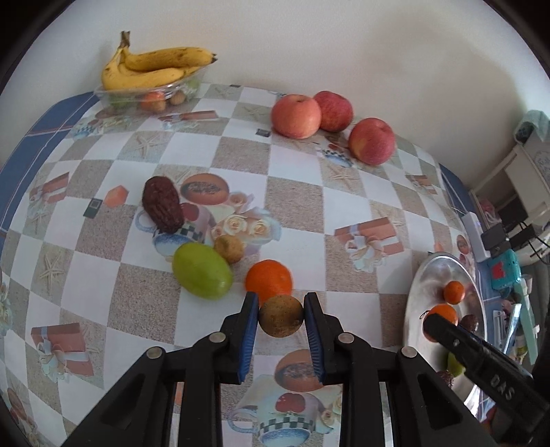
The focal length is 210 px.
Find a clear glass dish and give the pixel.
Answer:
(113, 94)

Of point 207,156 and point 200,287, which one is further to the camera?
point 207,156

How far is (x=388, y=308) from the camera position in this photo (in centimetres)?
20.4

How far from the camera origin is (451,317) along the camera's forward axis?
0.12m

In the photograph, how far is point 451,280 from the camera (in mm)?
241

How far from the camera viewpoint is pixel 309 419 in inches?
5.33

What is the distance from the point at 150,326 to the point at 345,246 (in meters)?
0.21

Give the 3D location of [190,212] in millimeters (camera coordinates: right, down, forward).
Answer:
(-87, -29, 195)

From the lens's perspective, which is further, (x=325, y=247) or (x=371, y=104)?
(x=371, y=104)

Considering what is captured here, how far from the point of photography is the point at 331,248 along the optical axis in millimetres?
217

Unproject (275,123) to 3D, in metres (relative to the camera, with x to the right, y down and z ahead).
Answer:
(-0.005, -0.166, 0.265)

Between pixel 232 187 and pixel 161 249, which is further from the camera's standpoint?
pixel 232 187

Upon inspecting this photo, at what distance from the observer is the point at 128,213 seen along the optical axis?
17.4cm

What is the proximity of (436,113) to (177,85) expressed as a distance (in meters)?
0.53

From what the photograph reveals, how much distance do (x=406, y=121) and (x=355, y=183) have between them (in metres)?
0.29

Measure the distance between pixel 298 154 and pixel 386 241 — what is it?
0.16 metres

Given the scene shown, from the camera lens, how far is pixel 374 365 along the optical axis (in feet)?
0.19

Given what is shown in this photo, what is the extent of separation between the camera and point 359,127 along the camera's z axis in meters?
0.27
